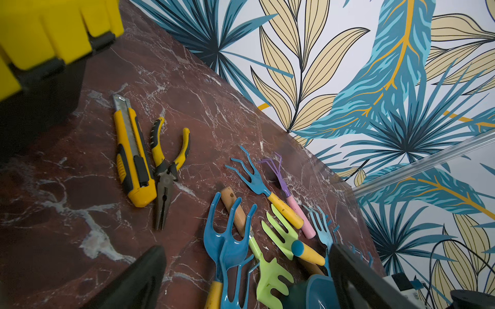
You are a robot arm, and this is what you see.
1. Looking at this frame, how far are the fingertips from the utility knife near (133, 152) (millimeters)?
Approximately 204 mm.
